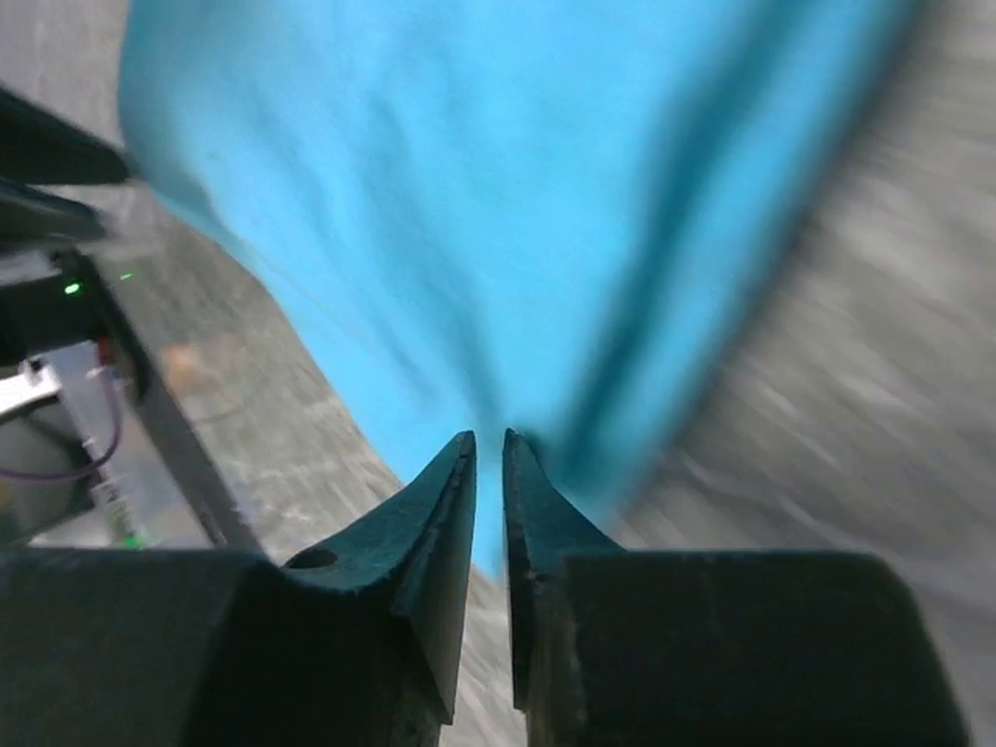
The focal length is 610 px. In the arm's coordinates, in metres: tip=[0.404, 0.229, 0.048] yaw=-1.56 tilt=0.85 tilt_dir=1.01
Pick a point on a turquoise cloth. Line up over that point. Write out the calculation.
Turquoise cloth: pixel (514, 210)
Spot straight below the gripper: (500, 439)
Gap right in the image: about 0.001 m
Gap up in the image: about 0.056 m
Image right, in the arm's axes = (cos(yaw), sin(yaw)) = (cos(-1.56), sin(-1.56)) = (0.011, -1.000)
Image up, in the arm's axes = (-sin(yaw), cos(yaw)) = (1.000, 0.011)
Move = gap right * image right + gap up * image up = 0.001 * (0.011, -1.000) + 0.056 * (1.000, 0.011) = (0.056, 0.000) m
Goal = tip + move = (0.404, 0.229) + (0.056, 0.000) = (0.460, 0.229) m
Length of the move = sqrt(0.056^2 + 0.000^2) = 0.056 m
Lined up already (within 0.02 m)? 0.056 >= 0.02, so no
